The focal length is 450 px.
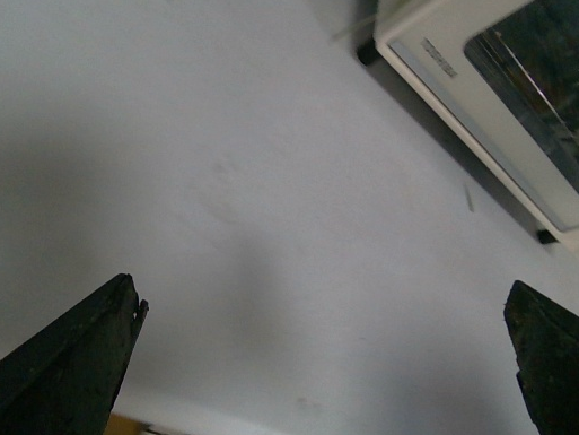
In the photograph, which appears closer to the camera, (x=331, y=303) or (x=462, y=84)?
(x=331, y=303)

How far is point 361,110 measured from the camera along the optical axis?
0.329 meters

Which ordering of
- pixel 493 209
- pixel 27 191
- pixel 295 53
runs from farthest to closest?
pixel 493 209 > pixel 295 53 > pixel 27 191

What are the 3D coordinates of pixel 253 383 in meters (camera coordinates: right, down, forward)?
(-0.016, 0.071, 0.194)

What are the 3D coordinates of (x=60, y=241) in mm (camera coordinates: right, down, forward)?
(-81, 8, 156)

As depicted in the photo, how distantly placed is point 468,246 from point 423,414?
6.25 inches

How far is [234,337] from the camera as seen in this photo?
0.195 metres

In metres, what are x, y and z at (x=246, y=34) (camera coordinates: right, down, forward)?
(-0.026, -0.109, 0.266)

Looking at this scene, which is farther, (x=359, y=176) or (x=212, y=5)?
(x=359, y=176)

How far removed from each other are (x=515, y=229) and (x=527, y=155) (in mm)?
120

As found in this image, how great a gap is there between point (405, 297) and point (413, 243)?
1.74 inches

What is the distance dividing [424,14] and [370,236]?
147 mm

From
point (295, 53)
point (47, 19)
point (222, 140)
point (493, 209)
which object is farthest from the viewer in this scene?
point (493, 209)

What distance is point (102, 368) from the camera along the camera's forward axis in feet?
0.271

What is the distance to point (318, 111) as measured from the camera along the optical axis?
0.291 metres

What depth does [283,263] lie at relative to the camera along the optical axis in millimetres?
228

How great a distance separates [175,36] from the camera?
0.739 ft

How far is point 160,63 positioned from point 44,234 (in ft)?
0.337

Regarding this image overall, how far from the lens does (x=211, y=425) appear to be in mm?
175

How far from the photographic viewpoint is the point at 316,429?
21.1 centimetres

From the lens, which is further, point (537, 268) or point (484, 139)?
point (537, 268)

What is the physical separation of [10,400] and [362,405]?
8.06 inches

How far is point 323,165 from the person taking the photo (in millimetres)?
277
